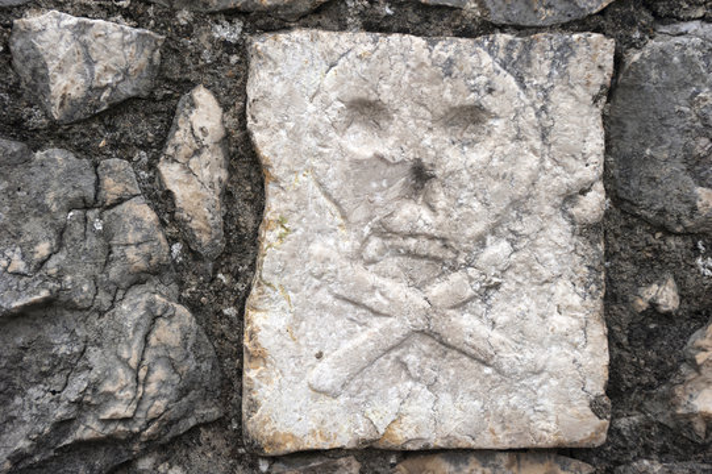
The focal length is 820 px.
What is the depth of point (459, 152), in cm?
68.6
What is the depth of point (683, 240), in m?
0.71
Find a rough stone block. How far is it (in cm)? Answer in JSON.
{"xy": [429, 244], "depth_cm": 69.2}
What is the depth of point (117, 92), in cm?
66.2
